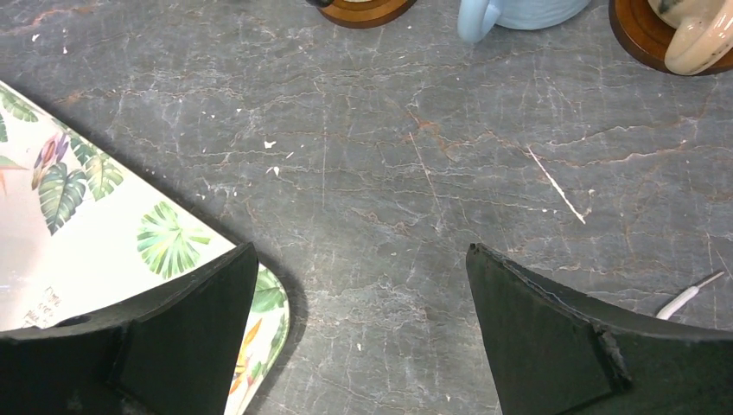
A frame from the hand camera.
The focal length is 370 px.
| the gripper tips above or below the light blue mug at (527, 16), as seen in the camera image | below |
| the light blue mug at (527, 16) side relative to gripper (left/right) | right |
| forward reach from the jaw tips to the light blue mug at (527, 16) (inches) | 7.8 |
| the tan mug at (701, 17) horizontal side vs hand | right |
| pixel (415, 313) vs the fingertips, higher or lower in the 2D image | lower |
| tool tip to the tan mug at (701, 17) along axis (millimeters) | 138 |
